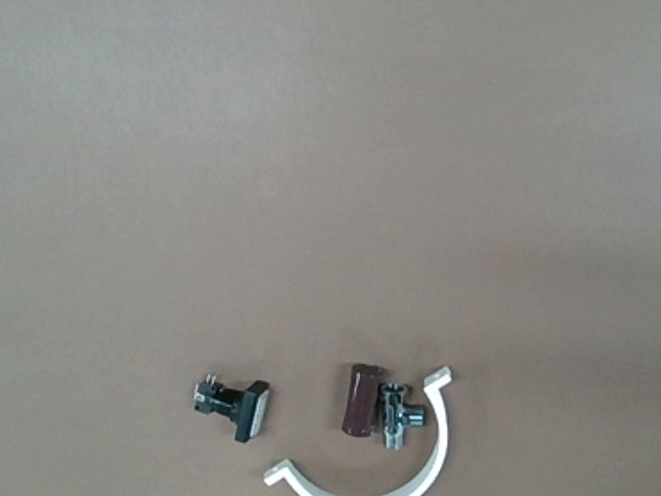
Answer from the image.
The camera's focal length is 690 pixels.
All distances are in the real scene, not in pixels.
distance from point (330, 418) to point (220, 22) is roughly 36.0 centimeters
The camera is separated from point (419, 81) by 58.8 centimeters.
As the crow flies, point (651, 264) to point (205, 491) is 46.2 centimeters.
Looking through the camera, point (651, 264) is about 59.6 centimeters away.
